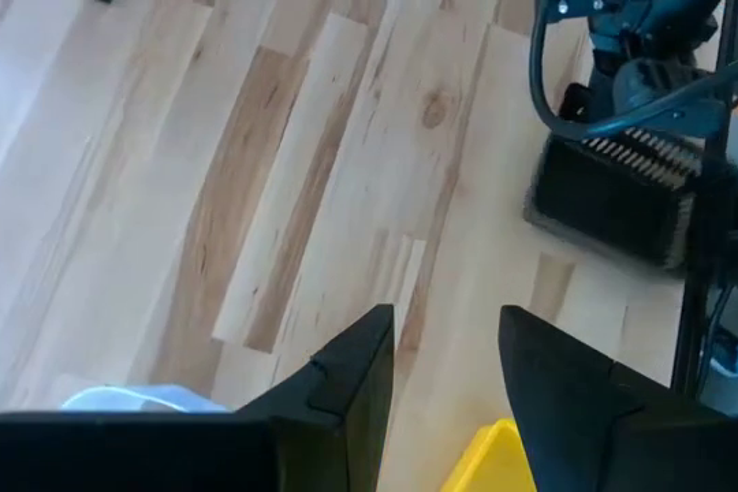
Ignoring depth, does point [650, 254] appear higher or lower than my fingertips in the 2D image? higher
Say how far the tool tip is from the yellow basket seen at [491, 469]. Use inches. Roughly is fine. 10 inches
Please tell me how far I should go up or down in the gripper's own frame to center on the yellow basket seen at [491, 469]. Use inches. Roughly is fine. 8 inches down
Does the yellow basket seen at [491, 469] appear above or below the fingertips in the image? below
